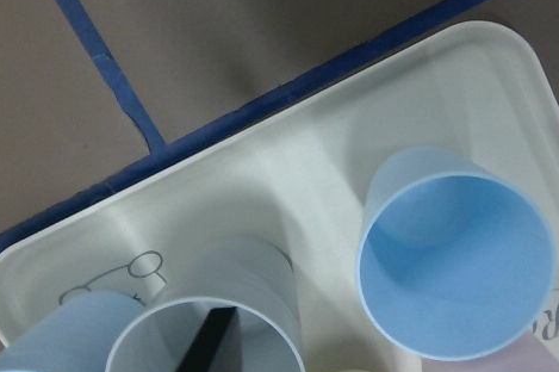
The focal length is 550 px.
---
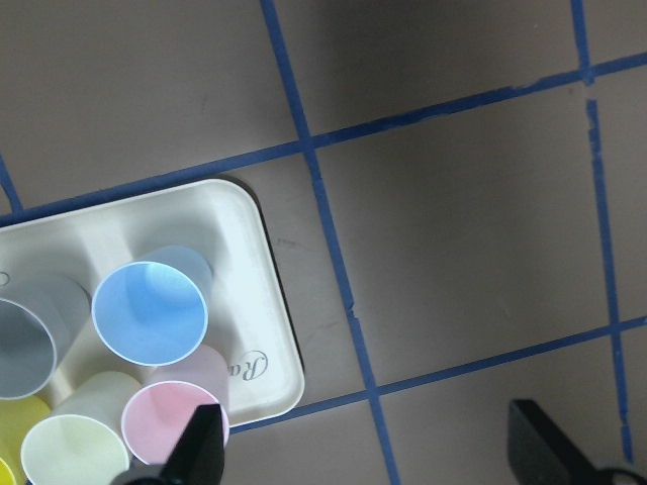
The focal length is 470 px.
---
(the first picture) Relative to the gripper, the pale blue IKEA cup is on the right.
